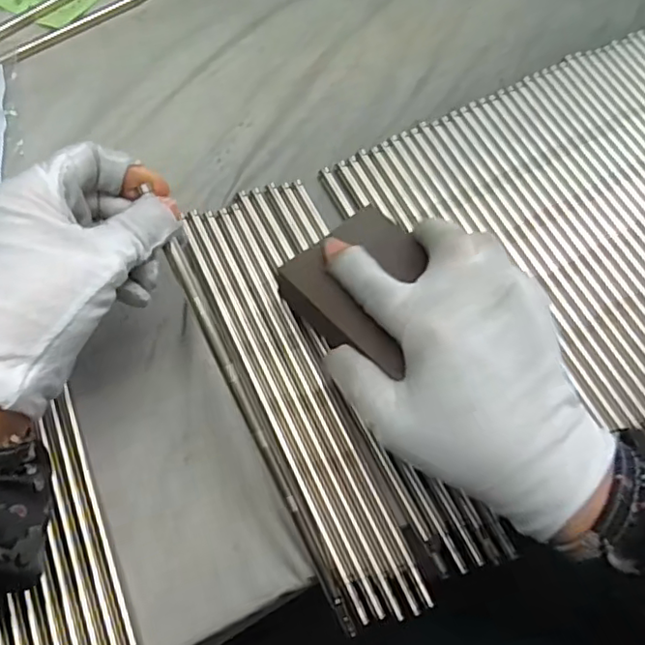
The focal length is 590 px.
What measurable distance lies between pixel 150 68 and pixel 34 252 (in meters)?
0.235

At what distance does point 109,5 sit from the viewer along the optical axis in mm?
410

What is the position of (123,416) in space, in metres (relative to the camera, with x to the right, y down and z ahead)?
(-0.107, 0.050, 0.319)

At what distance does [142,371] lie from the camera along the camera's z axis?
328mm

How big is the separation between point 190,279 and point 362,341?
0.084 meters

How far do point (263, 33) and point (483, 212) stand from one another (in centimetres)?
20.3

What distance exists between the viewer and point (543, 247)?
0.366m

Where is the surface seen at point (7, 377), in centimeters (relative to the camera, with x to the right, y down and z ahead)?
(-11.0, 1.9, 20.3)

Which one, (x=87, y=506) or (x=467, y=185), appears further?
(x=467, y=185)

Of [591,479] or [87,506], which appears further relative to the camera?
[87,506]

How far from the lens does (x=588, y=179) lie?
0.385 metres

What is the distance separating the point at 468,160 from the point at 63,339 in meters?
0.278

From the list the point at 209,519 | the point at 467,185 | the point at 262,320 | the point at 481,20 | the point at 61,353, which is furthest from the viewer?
the point at 481,20

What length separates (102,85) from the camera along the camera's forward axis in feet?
1.258

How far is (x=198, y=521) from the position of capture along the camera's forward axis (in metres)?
0.306

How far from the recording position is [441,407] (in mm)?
251

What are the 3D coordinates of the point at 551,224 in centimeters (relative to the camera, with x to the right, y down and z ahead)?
(14.3, -6.2, 37.2)

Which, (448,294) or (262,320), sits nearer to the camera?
(448,294)

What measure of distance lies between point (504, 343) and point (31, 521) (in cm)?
19.8

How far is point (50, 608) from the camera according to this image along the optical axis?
0.937 feet

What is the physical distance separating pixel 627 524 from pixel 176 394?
215mm

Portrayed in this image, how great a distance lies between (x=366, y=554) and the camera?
0.305 metres

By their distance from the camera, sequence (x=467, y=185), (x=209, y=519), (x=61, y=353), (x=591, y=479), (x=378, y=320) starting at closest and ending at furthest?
(x=61, y=353), (x=591, y=479), (x=378, y=320), (x=209, y=519), (x=467, y=185)
